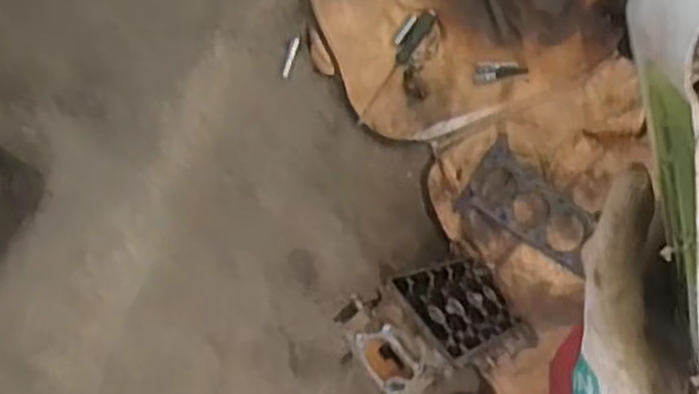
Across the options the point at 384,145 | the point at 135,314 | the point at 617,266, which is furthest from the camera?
the point at 135,314

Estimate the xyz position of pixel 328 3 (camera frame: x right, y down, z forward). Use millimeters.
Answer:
(-31, -361, 1507)

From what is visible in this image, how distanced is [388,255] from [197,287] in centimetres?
37.9

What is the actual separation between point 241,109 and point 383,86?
0.290m

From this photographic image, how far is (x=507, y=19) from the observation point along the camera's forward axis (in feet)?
4.631

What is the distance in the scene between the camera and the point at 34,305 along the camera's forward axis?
1.682 meters

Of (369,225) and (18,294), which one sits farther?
(18,294)

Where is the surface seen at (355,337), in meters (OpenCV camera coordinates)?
(0.016, 0.202, 1.181)

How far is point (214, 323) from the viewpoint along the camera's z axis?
1.623 metres

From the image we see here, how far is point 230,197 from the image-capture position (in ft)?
5.263

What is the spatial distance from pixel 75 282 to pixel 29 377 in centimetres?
20.3

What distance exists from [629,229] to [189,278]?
1.384 m

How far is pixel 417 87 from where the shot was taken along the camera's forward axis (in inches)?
57.81

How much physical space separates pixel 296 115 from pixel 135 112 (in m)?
0.325

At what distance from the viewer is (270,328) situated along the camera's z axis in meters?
1.584

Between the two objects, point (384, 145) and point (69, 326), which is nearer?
point (384, 145)

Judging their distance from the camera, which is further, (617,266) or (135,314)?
(135,314)

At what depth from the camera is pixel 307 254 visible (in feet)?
5.119

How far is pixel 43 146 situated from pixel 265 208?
0.441 meters

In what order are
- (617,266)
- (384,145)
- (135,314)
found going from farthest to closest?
(135,314) > (384,145) > (617,266)

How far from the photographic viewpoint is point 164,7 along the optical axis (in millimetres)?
1640

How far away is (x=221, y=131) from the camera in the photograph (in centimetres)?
162.7

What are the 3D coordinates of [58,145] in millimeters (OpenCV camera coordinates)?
(-531, -102, 1690)
